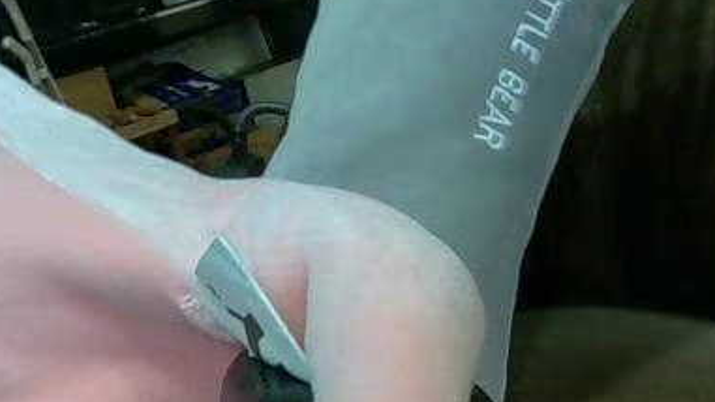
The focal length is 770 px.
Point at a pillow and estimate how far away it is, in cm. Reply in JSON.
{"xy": [453, 57], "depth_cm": 53.3}
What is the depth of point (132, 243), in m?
0.117
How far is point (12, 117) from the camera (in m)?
0.174
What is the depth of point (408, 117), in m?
0.524
